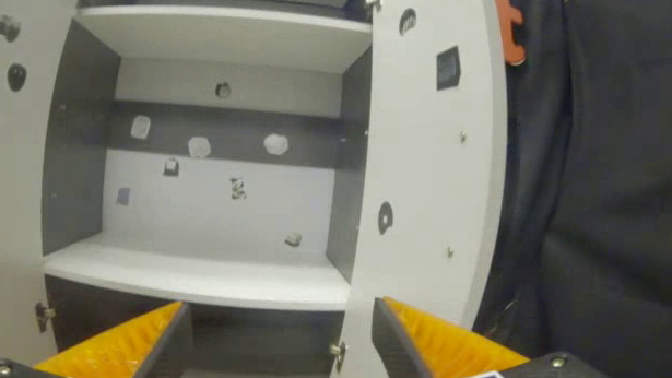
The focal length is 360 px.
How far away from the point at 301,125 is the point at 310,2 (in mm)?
327

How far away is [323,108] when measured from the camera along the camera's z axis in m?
0.752

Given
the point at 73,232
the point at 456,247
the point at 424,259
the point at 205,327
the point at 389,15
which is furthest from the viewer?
the point at 205,327

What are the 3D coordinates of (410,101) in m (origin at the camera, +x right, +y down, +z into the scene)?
(0.082, -0.104, 0.361)

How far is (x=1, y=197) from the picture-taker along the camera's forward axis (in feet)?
0.924

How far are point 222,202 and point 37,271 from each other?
0.414 metres

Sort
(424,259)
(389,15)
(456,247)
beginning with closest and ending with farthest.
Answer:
(456,247) → (424,259) → (389,15)

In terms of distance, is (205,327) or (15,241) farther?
(205,327)

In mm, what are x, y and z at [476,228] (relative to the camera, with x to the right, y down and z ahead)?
(104, 34, 242)

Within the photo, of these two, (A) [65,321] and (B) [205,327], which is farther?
(B) [205,327]

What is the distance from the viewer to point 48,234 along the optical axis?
1.376 ft

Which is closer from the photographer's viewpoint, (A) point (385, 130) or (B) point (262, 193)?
(A) point (385, 130)

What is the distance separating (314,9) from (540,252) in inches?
39.78

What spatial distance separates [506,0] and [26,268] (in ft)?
4.441

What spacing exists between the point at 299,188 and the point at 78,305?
0.536 meters

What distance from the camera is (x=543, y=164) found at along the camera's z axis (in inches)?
34.97

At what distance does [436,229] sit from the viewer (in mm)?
295

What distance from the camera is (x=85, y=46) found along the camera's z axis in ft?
1.507

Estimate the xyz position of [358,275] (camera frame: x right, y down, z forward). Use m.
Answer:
(0.033, 0.132, 0.461)

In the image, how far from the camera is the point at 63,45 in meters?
0.376

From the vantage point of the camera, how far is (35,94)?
32.9 centimetres

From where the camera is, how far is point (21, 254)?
32.8 cm

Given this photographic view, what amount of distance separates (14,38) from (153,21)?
0.246 meters
